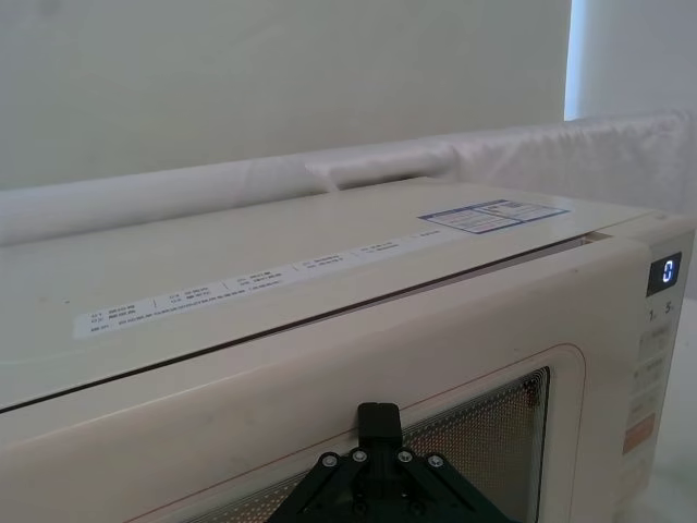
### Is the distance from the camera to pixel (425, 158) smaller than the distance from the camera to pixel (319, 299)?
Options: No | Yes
No

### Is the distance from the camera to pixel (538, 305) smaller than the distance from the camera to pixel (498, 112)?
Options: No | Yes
Yes

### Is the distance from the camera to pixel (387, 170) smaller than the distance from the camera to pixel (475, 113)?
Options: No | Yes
Yes

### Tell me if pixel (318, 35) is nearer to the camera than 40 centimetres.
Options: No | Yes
No

